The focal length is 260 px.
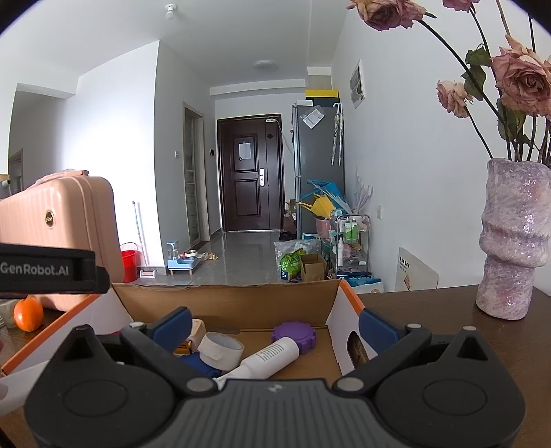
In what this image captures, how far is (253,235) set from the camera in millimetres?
4372

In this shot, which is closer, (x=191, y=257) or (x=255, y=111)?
(x=191, y=257)

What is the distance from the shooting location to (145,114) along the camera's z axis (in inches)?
86.30

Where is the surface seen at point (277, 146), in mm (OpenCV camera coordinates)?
(19, -1802, 4279)

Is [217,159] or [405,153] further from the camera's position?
[217,159]

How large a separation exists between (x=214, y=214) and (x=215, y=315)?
13.566 feet

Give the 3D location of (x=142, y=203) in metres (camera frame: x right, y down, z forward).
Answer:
(-1.436, -0.492, 2.460)

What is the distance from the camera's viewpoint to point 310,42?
2.232m

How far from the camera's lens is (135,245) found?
2591mm

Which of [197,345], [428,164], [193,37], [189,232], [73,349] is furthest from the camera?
[189,232]

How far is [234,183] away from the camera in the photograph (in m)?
4.498

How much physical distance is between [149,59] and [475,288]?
326.1 cm

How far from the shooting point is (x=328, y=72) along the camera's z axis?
2.898 m

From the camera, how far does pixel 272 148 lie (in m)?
4.290

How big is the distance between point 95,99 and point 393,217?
11.171ft

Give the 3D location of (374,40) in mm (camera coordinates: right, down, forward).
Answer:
(645, -1374, 1177)

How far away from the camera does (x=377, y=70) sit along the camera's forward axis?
1261mm

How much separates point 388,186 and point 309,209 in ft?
3.985

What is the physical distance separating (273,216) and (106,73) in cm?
361.6

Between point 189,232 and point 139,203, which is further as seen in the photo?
point 189,232

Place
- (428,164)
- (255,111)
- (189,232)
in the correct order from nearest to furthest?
(428,164) → (189,232) → (255,111)

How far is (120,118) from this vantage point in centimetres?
219.9

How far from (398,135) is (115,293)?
55.54 inches
